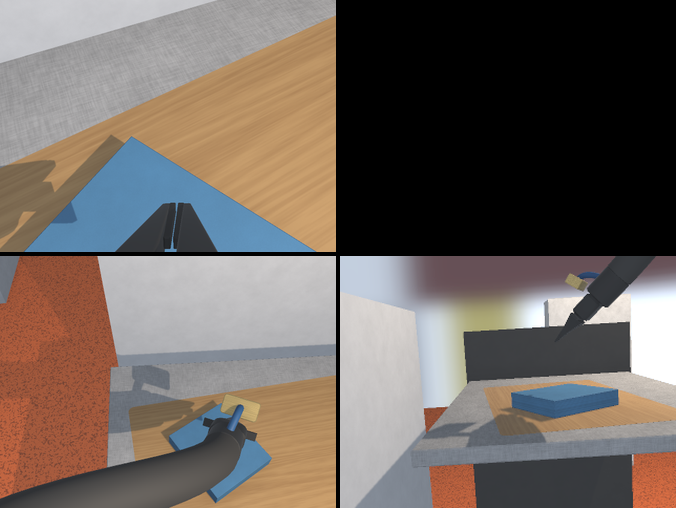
> From where this photo was taken, how far away is the spot at (30,98)?
About 37.1 centimetres
> From where this photo was taken, how far away is the spot at (247,54)?
About 38.8 centimetres
> From where this photo was taken, how far away is the spot at (80,249)?
About 24.4 centimetres
> From where this photo was taken, how far away is the spot at (212,146)?
About 32.6 centimetres
> From where this photo was taken, how far away is the spot at (275,246)?
About 23.5 centimetres
> From where this photo was taken, how far away is the spot at (64,74)?
About 38.7 centimetres
> i need the depth for the spot at (281,90)
About 35.7 centimetres
> So how far is the spot at (247,54) from the spot at (64,74)?
About 19.6 centimetres
